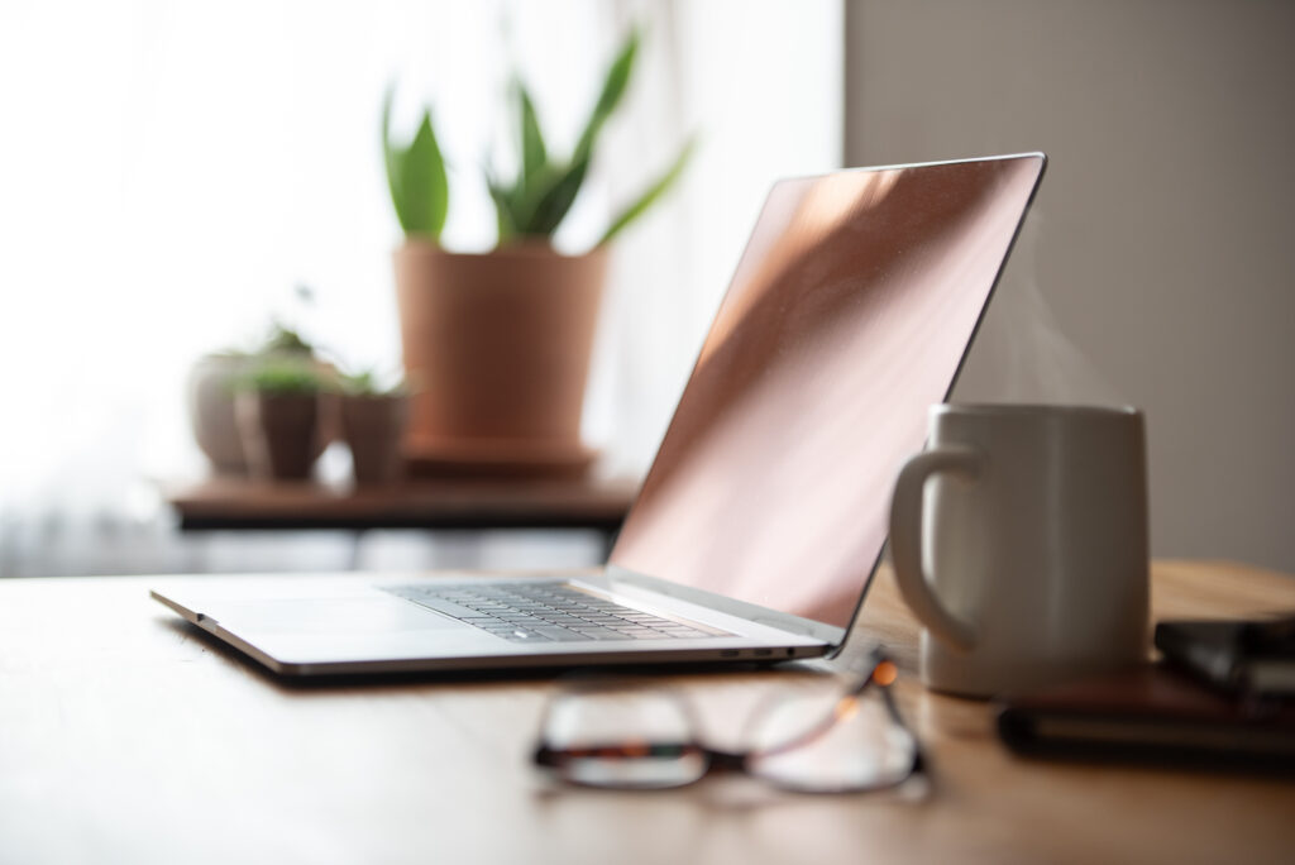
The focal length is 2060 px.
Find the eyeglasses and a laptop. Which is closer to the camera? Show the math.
Eyeglasses: pixel (774, 739), depth ≈ 63.6 cm
Laptop: pixel (721, 457), depth ≈ 89.2 cm
Comparison: 63.6 < 89.2
Closer to the camera: eyeglasses
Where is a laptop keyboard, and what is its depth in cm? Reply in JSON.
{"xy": [544, 611], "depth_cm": 82.9}
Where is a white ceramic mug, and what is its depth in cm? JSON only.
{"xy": [1024, 544], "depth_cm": 70.3}
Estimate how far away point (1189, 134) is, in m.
1.641
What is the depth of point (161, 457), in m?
1.861
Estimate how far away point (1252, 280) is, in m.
1.658
